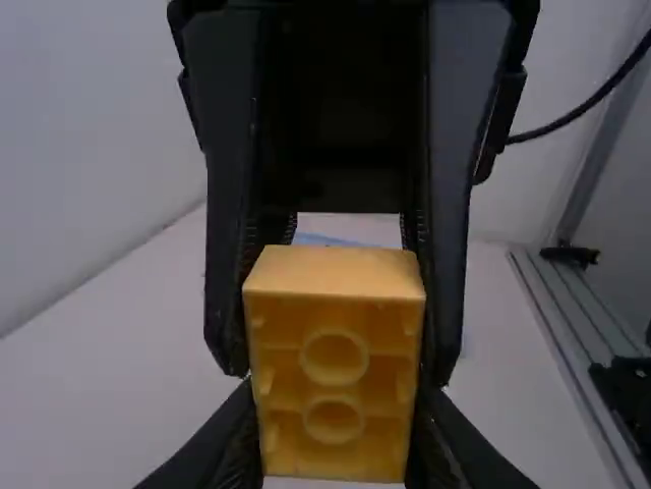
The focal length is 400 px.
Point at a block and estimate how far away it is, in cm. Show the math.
Position in the image: (335, 378)
Edge pixels: (250, 360), (418, 366)
Size in pixels = √((418 − 250)² + (366 − 360)²) = 168 px
Actual size ≈ 3.1 cm
Depth = focal length × actual size ÷ size in pixels = 400 × 3.1 ÷ 168 = 7.4 cm
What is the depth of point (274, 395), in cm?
7.6
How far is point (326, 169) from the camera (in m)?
0.128
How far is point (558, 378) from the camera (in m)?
0.533
